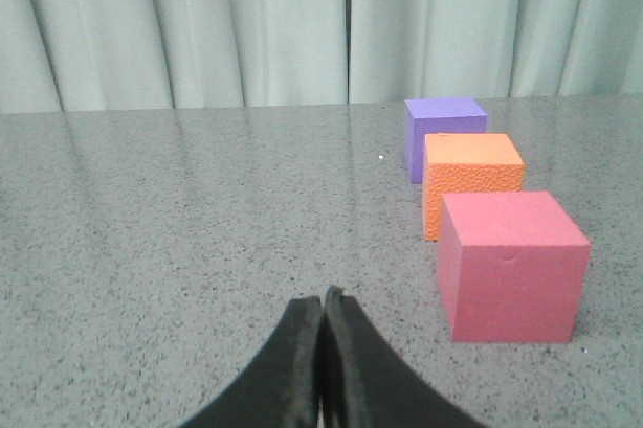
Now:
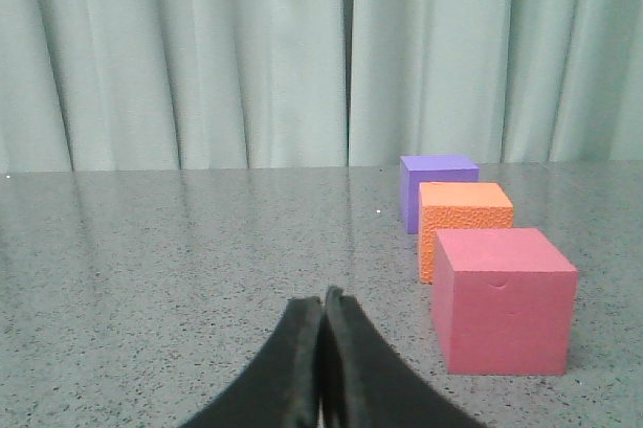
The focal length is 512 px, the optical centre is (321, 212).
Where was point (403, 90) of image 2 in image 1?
[408, 20]
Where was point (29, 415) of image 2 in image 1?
[35, 390]
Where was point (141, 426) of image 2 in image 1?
[147, 400]
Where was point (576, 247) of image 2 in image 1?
[584, 197]
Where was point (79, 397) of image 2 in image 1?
[83, 369]
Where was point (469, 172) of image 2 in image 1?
[477, 119]
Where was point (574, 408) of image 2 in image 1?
[579, 379]
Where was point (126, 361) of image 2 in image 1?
[128, 330]
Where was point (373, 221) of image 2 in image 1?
[375, 168]
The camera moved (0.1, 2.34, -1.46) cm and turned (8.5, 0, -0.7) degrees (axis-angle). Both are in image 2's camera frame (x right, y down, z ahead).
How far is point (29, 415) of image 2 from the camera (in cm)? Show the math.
In image 1: (35, 390)
Lens distortion: small
With the camera's turn undone = (35, 390) rotated by (-8.5, 0, 0.7) degrees = (13, 477)
Parallax in y = 477 - 415 = 62 px
Pixels from centre = 477 - 212 = 265 px
Depth = (focal length * move down - pixels from centre * move ahead) / parallax = (512 * 2.34 - 265 * (-1.46)) / 62 = (1198.08 - (-386.9)) / 62 = 1584.98 / 62 = 25.6 cm
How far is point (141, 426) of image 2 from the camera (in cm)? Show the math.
In image 1: (147, 400)
Lens distortion: small
With the camera's turn undone = (147, 400) rotated by (-8.5, 0, 0.7) degrees = (132, 490)
Parallax in y = 490 - 426 = 64 px
Pixels from centre = 490 - 212 = 278 px
Depth = (focal length * move down - pixels from centre * move ahead) / parallax = (512 * 2.34 - 278 * (-1.46)) / 64 = (1198.08 - (-405.88)) / 64 = 1603.96 / 64 = 25.1 cm
